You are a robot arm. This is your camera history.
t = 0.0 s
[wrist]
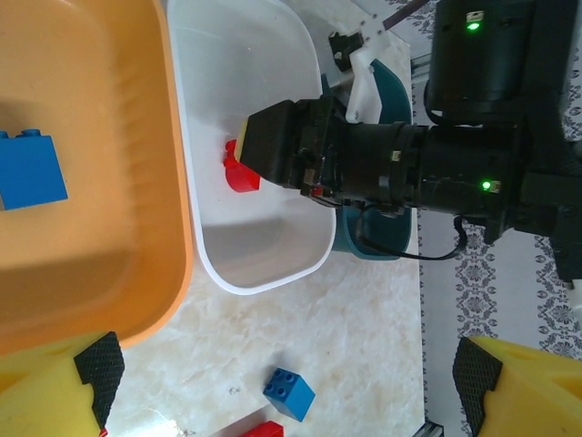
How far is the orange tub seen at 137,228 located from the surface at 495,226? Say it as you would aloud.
Twenty-four centimetres
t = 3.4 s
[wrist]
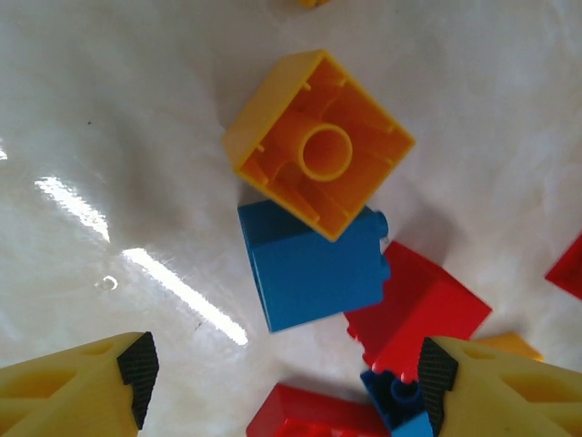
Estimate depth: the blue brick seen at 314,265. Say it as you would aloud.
Ten centimetres
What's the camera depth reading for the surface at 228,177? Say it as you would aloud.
Twelve centimetres
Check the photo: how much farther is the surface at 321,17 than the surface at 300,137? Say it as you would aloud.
Three centimetres
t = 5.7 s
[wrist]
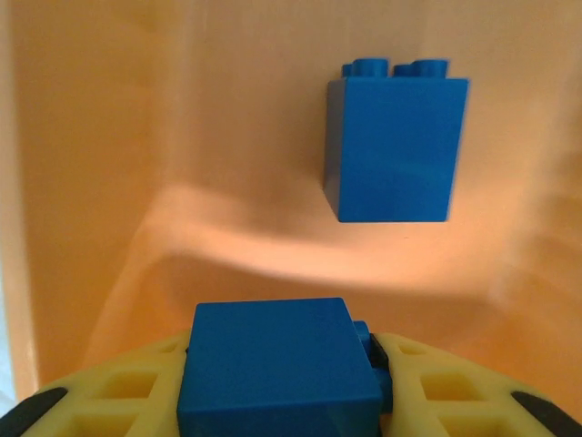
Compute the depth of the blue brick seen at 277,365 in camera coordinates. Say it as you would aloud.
Seven centimetres
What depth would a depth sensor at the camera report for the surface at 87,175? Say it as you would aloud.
Nine centimetres
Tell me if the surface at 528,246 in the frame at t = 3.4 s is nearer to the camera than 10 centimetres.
No
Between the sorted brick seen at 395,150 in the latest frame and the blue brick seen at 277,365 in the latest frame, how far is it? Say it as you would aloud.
Six centimetres
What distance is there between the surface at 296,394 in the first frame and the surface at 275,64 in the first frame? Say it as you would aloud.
Thirty-four centimetres
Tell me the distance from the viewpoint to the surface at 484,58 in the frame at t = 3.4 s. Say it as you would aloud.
Thirteen centimetres
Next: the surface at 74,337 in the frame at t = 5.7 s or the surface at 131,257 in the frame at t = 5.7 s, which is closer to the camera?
The surface at 74,337 in the frame at t = 5.7 s
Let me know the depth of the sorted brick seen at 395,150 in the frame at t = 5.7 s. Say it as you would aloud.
Nine centimetres
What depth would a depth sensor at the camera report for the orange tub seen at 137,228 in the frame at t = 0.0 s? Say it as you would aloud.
Twenty-seven centimetres
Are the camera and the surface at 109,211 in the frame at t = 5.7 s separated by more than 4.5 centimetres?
Yes
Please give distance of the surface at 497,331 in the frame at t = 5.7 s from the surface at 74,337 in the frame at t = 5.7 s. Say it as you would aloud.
Fourteen centimetres
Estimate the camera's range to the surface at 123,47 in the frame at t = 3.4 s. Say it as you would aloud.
Ten centimetres
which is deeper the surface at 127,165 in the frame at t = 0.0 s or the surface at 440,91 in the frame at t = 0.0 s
The surface at 127,165 in the frame at t = 0.0 s
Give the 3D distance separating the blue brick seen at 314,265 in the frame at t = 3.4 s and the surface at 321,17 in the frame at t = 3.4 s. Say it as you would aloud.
Seven centimetres
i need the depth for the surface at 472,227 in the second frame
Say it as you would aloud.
Fifteen centimetres
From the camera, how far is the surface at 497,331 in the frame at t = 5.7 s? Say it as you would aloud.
Fourteen centimetres
